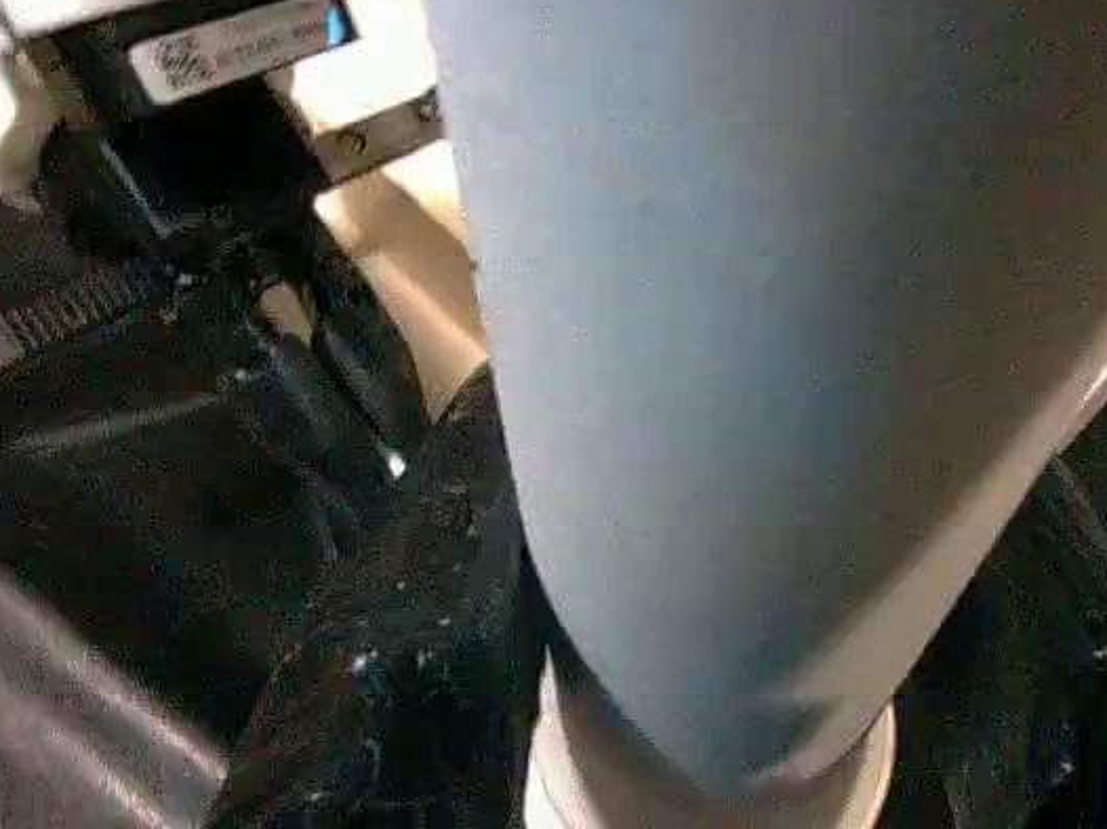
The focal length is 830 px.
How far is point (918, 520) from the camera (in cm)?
6.1
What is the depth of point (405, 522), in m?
0.072
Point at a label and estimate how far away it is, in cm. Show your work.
Location: (198, 59)
Endpoints: (140, 77), (340, 11)
Size in the image = √((340 - 140)² + (77 - 11)²) = 211 px
Physical size ≈ 3.5 cm
Distance = focal length · physical size / size in the image = 830 · 3.5 / 211 = 13.8 cm
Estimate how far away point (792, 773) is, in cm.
8.5
